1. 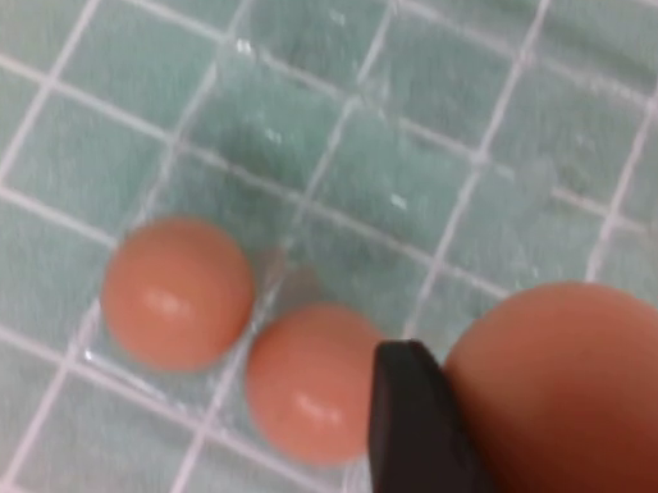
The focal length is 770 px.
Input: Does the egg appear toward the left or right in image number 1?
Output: left
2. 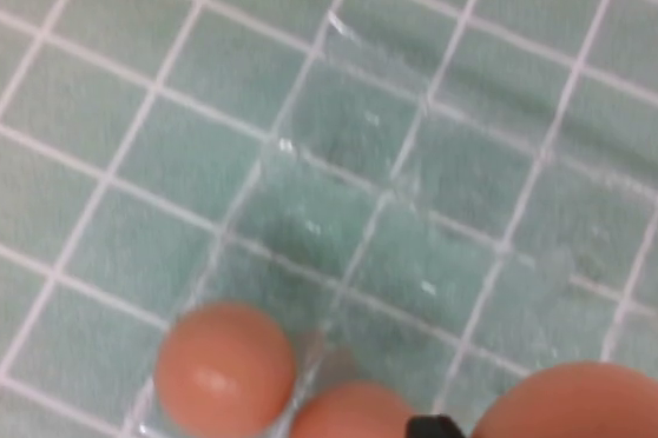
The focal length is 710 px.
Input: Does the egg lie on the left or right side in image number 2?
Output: left
